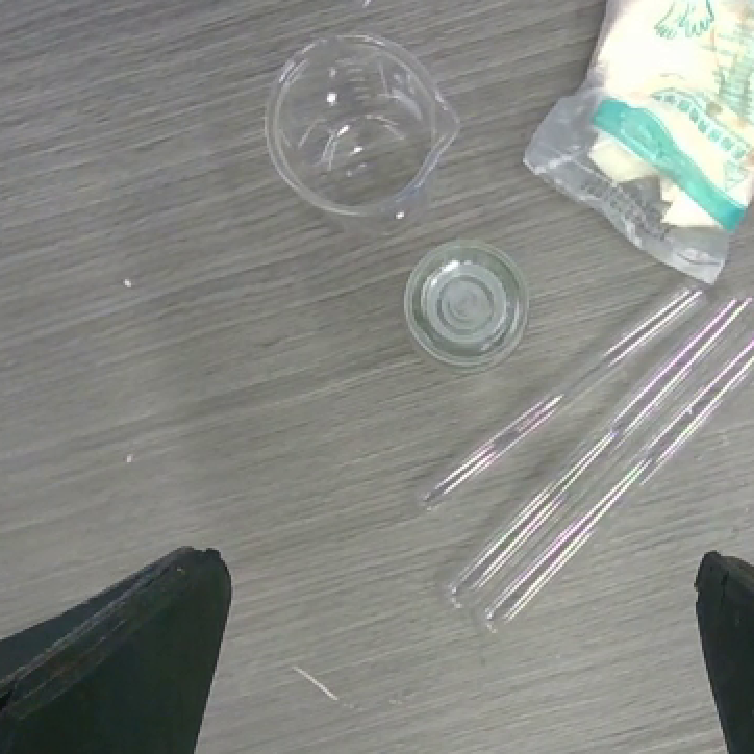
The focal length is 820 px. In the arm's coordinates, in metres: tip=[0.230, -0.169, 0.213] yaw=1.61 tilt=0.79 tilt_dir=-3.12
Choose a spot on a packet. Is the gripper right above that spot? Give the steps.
Packet: at (665, 142)
Spot straight below the gripper: (454, 471)
Error right in the picture ≈ 0.080 m
Error up in the picture ≈ 0.127 m
Picture right, in the arm's axes = (cos(yaw), sin(yaw)) = (cos(1.61), sin(1.61)) = (-0.039, 0.999)
Picture up, in the arm's axes = (-sin(yaw), cos(yaw)) = (-0.999, -0.039)
Move = error right * picture right + error up * picture up = 0.080 * (-0.039, 0.999) + 0.127 * (-0.999, -0.039) = (-0.130, 0.075) m
Target = tip + move = (0.230, -0.169) + (-0.130, 0.075) = (0.100, -0.094) m
Distance to move = sqrt((-0.130)^2 + 0.075^2) = 0.150 m
Lined up (within 0.02 m)? 0.150 >= 0.02, so no
